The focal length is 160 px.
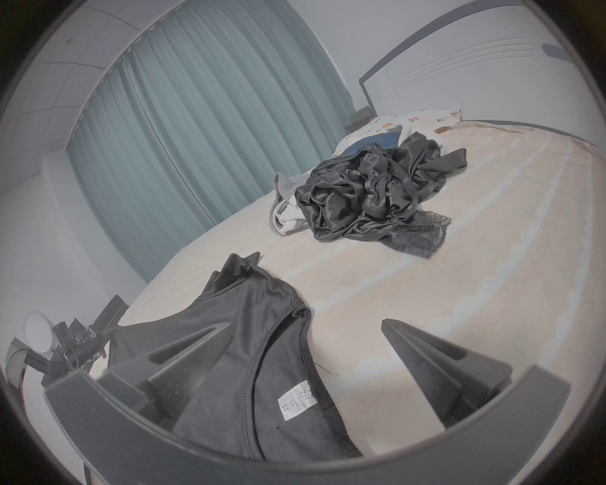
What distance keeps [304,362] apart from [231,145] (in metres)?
1.59

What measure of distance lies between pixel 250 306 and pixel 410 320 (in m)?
0.18

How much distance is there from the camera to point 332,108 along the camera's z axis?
1213 mm

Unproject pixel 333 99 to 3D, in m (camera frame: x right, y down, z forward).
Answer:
(0.278, -1.286, 1.168)

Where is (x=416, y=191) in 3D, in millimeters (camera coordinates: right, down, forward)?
(171, -76, 210)

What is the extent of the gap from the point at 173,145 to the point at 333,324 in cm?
186.9

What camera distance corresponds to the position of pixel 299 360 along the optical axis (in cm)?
12.0

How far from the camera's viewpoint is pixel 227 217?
1.53 m

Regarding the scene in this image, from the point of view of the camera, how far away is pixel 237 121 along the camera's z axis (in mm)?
1144

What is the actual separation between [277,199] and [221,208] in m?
1.35

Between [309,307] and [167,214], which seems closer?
[309,307]

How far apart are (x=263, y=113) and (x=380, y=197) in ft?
4.80

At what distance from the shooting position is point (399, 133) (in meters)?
0.28

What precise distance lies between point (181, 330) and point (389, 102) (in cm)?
137.8

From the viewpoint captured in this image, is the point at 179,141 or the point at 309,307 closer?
the point at 309,307

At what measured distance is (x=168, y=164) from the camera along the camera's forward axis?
1.20 m

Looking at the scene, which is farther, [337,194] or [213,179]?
[213,179]

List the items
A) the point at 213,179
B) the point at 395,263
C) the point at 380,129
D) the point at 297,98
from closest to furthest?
1. the point at 395,263
2. the point at 380,129
3. the point at 297,98
4. the point at 213,179

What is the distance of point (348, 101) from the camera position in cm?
118.6

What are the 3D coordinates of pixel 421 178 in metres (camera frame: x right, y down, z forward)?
(0.202, -0.109, 0.230)

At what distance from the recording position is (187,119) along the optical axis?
1052 mm

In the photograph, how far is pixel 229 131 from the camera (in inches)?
46.33

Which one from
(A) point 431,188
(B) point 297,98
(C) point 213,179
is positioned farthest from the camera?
(C) point 213,179
